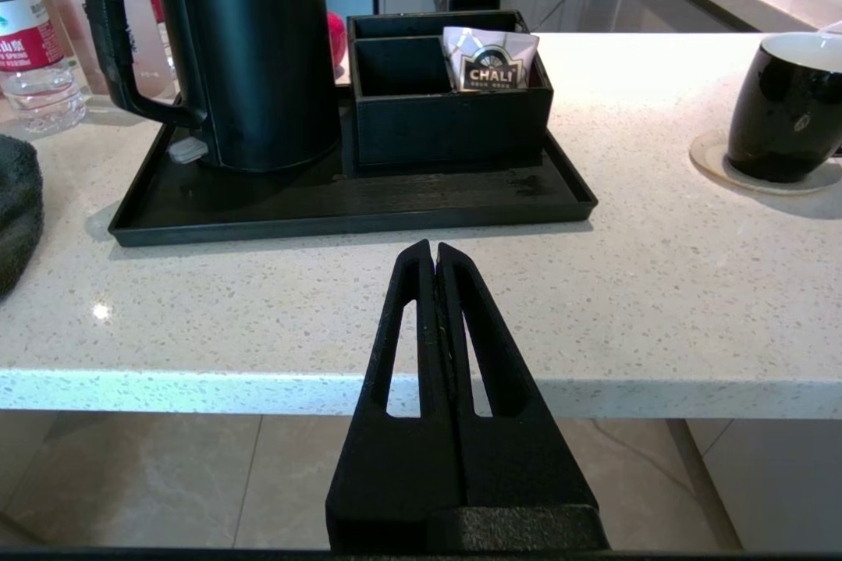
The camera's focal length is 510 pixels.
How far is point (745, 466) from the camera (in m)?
0.95
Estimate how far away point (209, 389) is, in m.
0.30
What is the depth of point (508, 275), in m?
0.35
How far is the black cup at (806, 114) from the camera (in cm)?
39.8
